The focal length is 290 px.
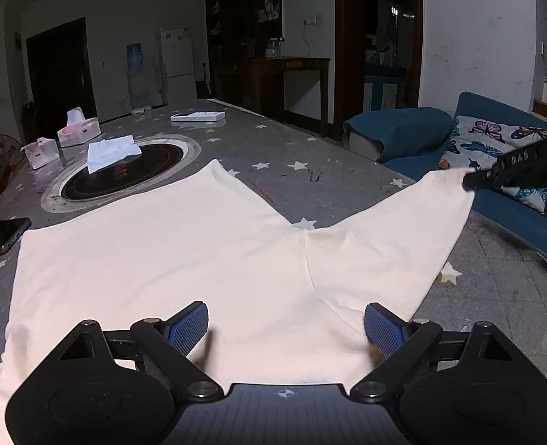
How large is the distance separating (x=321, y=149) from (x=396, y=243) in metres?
0.258

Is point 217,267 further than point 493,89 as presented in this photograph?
No

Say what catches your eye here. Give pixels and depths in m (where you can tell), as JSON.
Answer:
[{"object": "grey star-patterned table", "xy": [293, 145], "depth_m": 0.469}, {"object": "white cloth", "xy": [111, 153], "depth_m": 0.525}, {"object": "black phone", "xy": [0, 235]}, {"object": "round dark inset", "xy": [126, 170], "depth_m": 0.446}, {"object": "white flat box", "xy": [198, 117], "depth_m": 0.666}, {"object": "cream garment", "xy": [192, 258], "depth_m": 0.230}]

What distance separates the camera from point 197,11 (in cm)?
374.2

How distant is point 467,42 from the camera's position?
3.825ft

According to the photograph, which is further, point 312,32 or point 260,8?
point 260,8

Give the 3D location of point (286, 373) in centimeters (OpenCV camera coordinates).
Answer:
(0.6, 8.0, 13.9)

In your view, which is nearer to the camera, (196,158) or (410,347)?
(410,347)

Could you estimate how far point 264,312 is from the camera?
177 mm

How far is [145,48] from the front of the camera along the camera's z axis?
367.7 cm

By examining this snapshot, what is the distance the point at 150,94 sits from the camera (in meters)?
4.046

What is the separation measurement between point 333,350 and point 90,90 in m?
4.953

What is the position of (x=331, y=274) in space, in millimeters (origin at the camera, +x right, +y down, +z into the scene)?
(42, 38, 203)

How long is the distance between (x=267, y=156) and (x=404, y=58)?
368.6 centimetres

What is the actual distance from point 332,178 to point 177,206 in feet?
0.626

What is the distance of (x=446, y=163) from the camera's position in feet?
3.751

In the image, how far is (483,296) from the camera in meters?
0.178

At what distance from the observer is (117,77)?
368.5 centimetres
